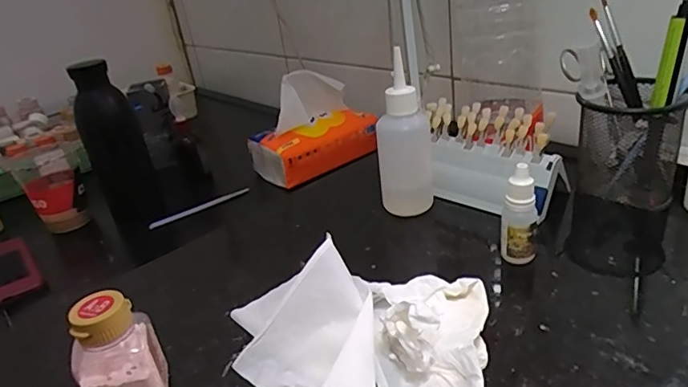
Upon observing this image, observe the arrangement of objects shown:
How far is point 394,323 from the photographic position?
29.1 centimetres

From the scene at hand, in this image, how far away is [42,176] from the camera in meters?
0.729

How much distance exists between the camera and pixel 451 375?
0.281 metres

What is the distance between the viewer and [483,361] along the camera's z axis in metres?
0.296

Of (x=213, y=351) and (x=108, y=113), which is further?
(x=108, y=113)

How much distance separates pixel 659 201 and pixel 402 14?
1.030 ft

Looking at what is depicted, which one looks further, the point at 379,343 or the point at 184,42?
the point at 184,42

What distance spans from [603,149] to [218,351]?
0.379 metres

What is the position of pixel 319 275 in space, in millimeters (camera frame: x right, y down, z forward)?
(-16, 54, 332)

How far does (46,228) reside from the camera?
0.715 metres

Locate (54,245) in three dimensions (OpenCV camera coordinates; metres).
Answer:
(-0.420, 0.075, 0.732)

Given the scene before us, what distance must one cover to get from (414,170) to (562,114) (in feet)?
0.720

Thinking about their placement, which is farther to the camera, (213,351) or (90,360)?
(213,351)

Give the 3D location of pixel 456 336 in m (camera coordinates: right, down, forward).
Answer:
(0.065, 0.083, 0.292)

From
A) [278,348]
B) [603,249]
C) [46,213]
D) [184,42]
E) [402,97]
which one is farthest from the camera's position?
[184,42]

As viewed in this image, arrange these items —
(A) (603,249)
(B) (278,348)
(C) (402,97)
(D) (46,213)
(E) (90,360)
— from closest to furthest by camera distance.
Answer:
(E) (90,360) → (B) (278,348) → (C) (402,97) → (A) (603,249) → (D) (46,213)

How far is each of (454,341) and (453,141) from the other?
243 millimetres

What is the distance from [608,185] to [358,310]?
0.291m

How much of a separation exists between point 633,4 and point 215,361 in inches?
20.84

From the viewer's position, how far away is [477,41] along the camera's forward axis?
52.3cm

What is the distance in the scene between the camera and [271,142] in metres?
0.725

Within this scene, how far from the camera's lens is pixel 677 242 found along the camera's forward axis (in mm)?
469

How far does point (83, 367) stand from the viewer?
0.946 ft
